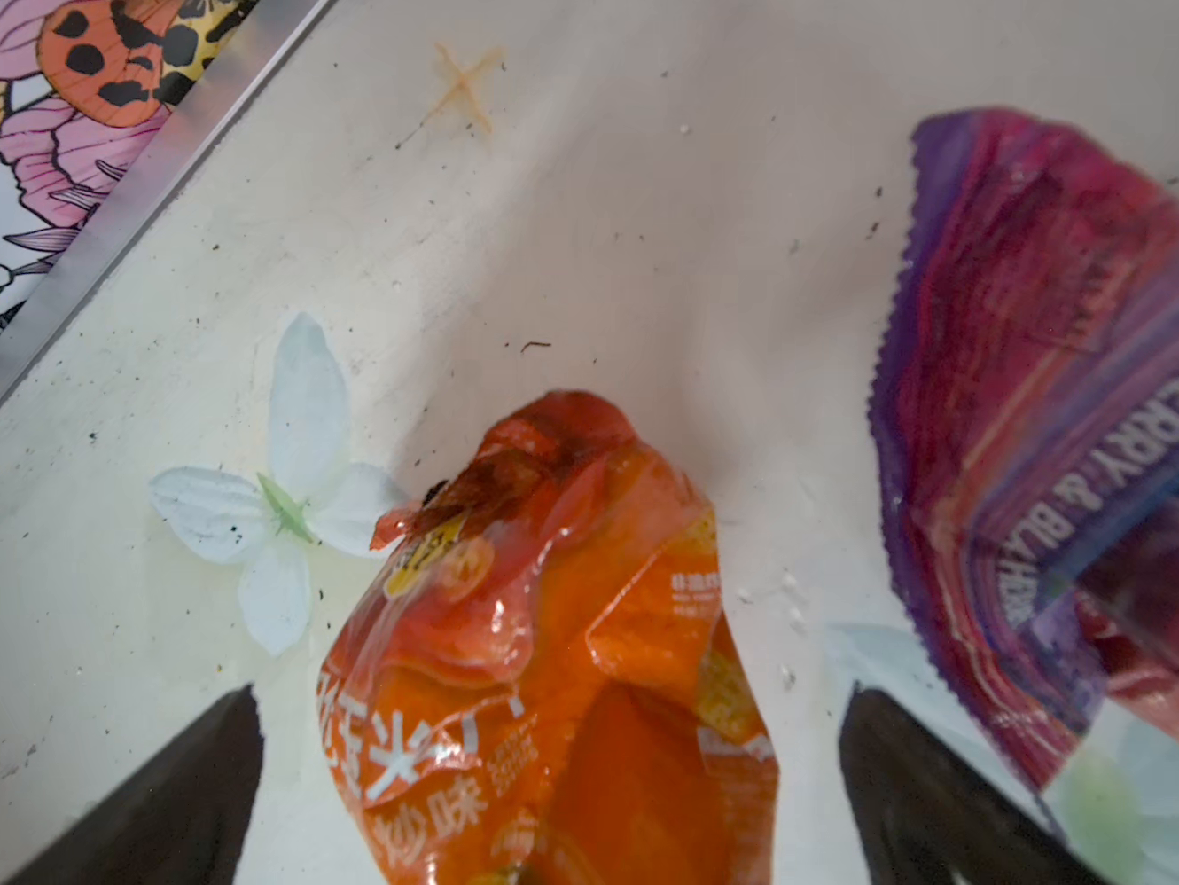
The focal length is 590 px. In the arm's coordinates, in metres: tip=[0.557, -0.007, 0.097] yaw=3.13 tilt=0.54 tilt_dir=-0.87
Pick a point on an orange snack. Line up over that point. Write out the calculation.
Orange snack: pixel (547, 651)
Where the gripper would land: (575, 676)
Gap right in the image ≈ -0.003 m
Gap up in the image ≈ 0.006 m
Image right, in the arm's axes = (cos(yaw), sin(yaw)) = (cos(3.13), sin(3.13)) = (-1.000, 0.012)
Image up, in the arm's axes = (-sin(yaw), cos(yaw)) = (-0.012, -1.000)
Move = gap right × image right + gap up × image up = -0.003 × (-1.000, 0.012) + 0.006 × (-0.012, -1.000) = (0.003, -0.006) m
Target = tip + move = (0.557, -0.007) + (0.003, -0.006) = (0.560, -0.013) m
Length of the move = √(0.003² + (-0.006)²) = 0.007 m
Lined up to begin with (within 0.02 m)? 0.007 < 0.02, so yes
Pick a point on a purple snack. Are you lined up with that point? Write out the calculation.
Purple snack: pixel (1098, 466)
Where the gripper would land: (575, 676)
Gap right in the image ≈ 0.073 m
Gap up in the image ≈ 0.042 m
Image right, in the arm's axes = (cos(yaw), sin(yaw)) = (cos(3.13), sin(3.13)) = (-1.000, 0.012)
Image up, in the arm's axes = (-sin(yaw), cos(yaw)) = (-0.012, -1.000)
Move = gap right × image right + gap up × image up = 0.073 × (-1.000, 0.012) + 0.042 × (-0.012, -1.000) = (-0.074, -0.041) m
Target = tip + move = (0.557, -0.007) + (-0.074, -0.041) = (0.483, -0.048) m
Length of the move = √((-0.074)² + (-0.041)²) = 0.085 m
Lined up (within 0.02 m)? 0.085 ≥ 0.02, so no
